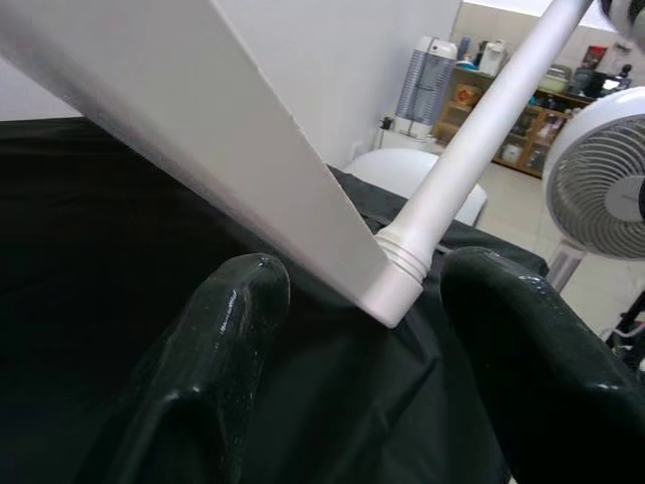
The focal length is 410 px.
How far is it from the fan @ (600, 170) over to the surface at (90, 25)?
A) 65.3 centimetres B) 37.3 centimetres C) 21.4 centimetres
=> A
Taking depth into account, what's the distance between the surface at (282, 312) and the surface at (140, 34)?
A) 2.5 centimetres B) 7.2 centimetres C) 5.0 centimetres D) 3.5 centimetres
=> B
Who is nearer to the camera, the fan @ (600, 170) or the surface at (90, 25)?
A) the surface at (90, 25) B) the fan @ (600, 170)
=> A
